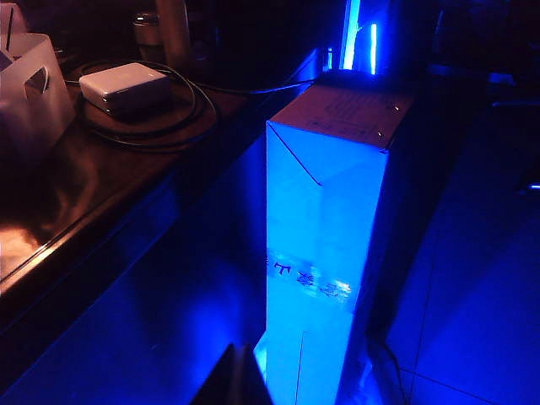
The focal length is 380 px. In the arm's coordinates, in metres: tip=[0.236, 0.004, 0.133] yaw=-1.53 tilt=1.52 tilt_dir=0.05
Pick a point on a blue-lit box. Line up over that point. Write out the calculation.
Blue-lit box: at (330, 218)
Where the gripper would land: below the image
Offset right in the image: about 0.055 m
Offset up in the image: about 0.245 m
Image right, in the arm's axes = (cos(yaw), sin(yaw)) = (cos(-1.53), sin(-1.53)) = (0.041, -0.999)
Image up, in the arm's axes = (-sin(yaw), cos(yaw)) = (0.999, 0.041)
Move = offset right * image right + offset up * image up = 0.055 * (0.041, -0.999) + 0.245 * (0.999, 0.041) = (0.247, -0.045) m
Target = tip + move = (0.236, 0.004) + (0.247, -0.045) = (0.483, -0.041) m
Distance to move = sqrt(0.247^2 + (-0.045)^2) = 0.251 m
Lined up to begin with (within 0.02 m)? 0.251 >= 0.02, so no
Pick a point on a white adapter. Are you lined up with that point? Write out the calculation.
White adapter: at (122, 83)
Where the gripper would land: below the image
Offset right in the image: about -0.170 m
Offset up in the image: about 0.366 m
Image right, in the arm's axes = (cos(yaw), sin(yaw)) = (cos(-1.53), sin(-1.53)) = (0.041, -0.999)
Image up, in the arm's axes = (-sin(yaw), cos(yaw)) = (0.999, 0.041)
Move = offset right * image right + offset up * image up = -0.170 * (0.041, -0.999) + 0.366 * (0.999, 0.041) = (0.359, 0.185) m
Target = tip + move = (0.236, 0.004) + (0.359, 0.185) = (0.595, 0.189) m
Distance to move = sqrt(0.359^2 + 0.185^2) = 0.404 m
Lined up (within 0.02 m)? 0.404 >= 0.02, so no
